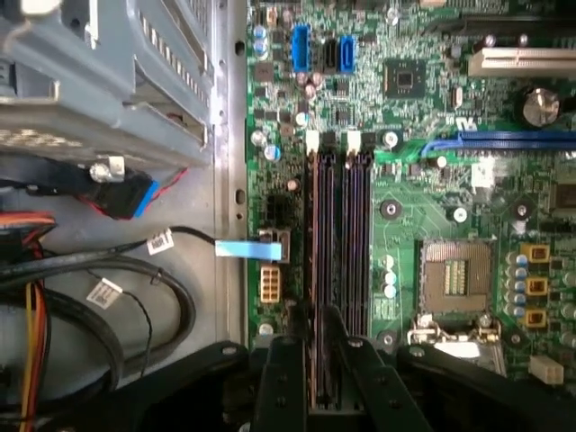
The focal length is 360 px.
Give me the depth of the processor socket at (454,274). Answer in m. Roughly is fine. Its depth is about 0.20m.
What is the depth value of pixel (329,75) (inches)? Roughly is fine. Roughly 8in.
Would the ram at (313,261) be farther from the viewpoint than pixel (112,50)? Yes.
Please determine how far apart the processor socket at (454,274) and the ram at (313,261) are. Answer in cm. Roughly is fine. Just about 8cm.
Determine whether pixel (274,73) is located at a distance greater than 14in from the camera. No.
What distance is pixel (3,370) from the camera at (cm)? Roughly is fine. It's 21cm away.
